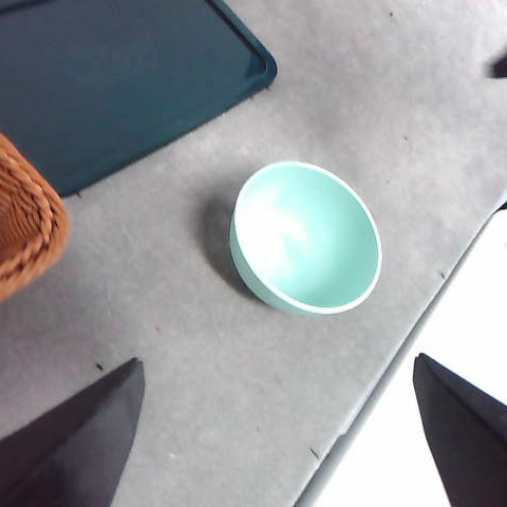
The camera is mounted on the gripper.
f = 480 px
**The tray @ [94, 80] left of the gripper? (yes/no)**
Yes

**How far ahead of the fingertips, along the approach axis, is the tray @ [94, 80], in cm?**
29.8 cm

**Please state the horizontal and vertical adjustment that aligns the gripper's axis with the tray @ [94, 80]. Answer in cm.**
Left by 14.7 cm and up by 6.6 cm

